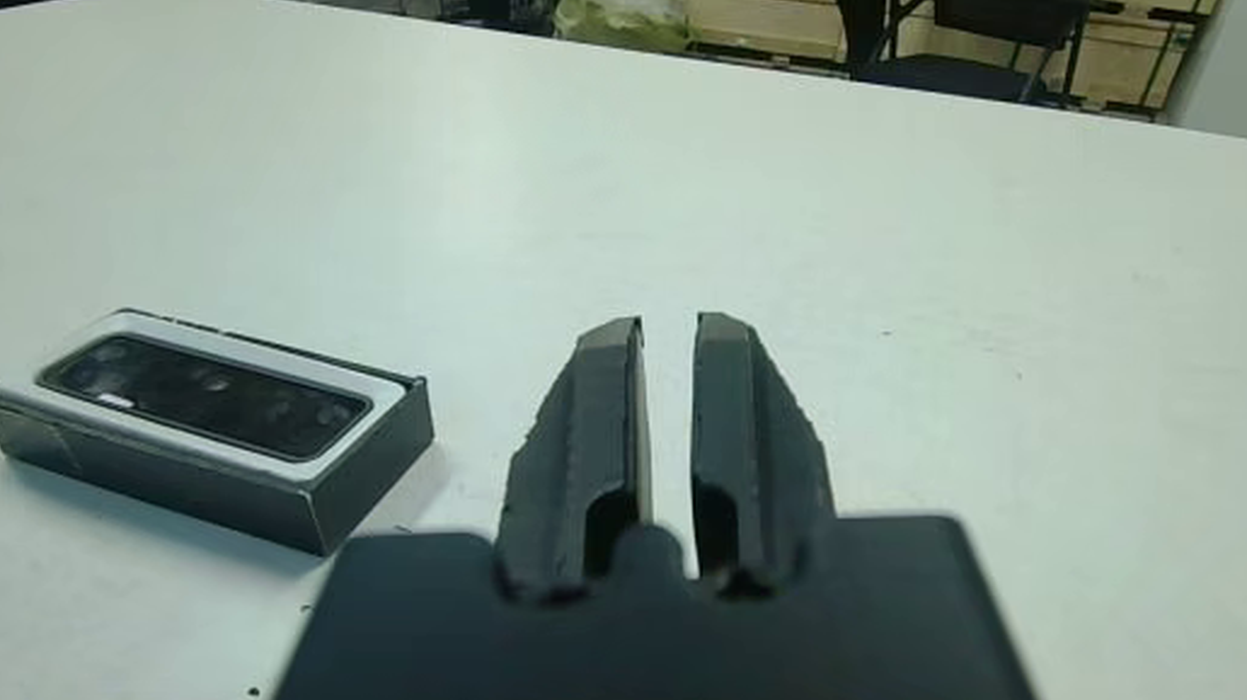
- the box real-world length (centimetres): 10.6
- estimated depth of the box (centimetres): 16.9
